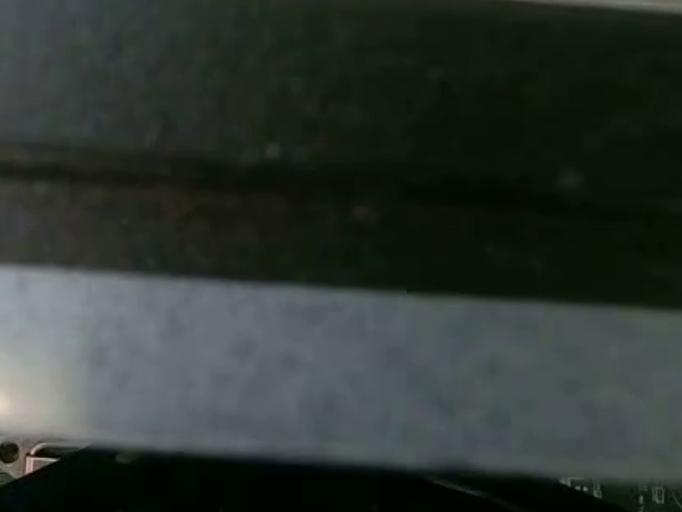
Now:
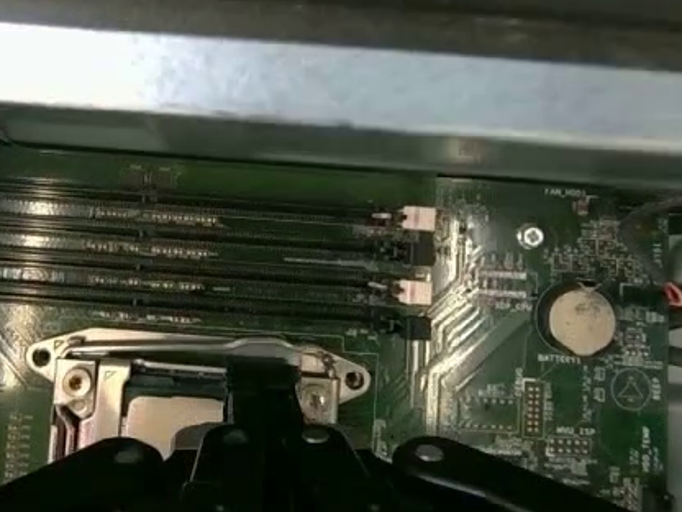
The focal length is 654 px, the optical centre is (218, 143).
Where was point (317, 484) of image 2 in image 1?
out of view
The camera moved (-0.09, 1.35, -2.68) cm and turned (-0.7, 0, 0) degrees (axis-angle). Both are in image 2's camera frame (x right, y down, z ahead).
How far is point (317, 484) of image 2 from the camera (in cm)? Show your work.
Same point in image 1: out of view, so can't triangulate
Depth ≈ 9.7 cm
